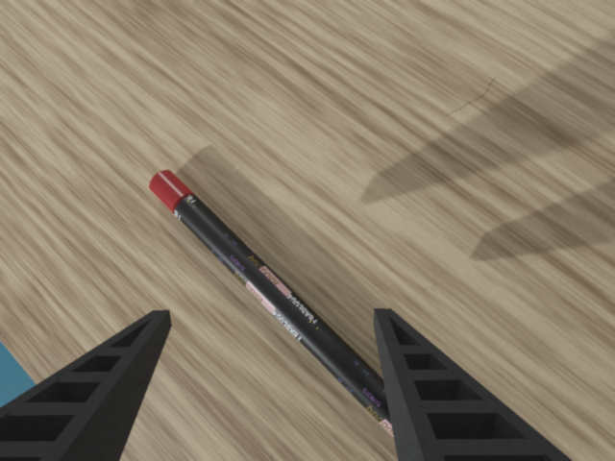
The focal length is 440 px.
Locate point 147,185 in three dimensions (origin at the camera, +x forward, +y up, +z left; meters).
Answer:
(0.146, 0.015, 0.053)

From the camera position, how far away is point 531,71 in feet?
0.38

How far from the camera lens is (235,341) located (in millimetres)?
133

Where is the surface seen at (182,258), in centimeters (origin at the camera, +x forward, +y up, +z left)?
(14.0, -0.9, 4.0)

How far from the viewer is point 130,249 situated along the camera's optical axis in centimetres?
14.6

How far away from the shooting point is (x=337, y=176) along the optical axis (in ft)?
0.42

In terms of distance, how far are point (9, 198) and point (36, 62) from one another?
5.1 cm

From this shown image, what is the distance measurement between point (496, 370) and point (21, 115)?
0.18 metres

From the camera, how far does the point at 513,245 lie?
11.5 cm

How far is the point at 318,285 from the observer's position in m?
0.13

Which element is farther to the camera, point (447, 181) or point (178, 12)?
point (178, 12)

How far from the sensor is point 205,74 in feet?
0.47

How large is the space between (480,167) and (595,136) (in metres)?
0.03

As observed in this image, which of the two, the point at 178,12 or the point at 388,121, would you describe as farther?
the point at 178,12

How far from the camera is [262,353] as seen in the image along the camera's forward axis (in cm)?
13.1

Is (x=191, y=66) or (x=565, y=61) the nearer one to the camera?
(x=565, y=61)

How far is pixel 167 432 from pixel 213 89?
0.11 m
